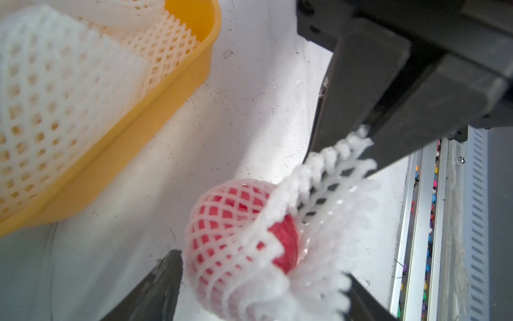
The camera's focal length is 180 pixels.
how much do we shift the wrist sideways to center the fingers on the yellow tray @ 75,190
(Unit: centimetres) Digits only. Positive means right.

-11.8

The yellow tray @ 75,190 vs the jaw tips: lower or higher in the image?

Higher

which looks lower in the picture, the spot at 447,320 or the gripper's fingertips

The spot at 447,320

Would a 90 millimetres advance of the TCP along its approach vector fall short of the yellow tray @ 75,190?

No

